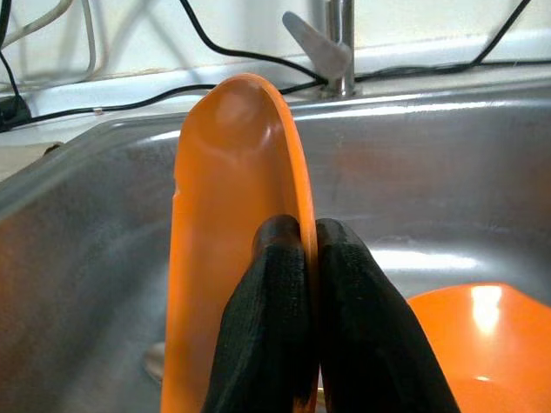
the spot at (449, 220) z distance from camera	36.1 cm
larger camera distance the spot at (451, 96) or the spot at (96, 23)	the spot at (96, 23)
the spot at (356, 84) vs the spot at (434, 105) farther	the spot at (356, 84)
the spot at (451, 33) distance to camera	37.7 cm
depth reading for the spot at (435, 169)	33.9 cm
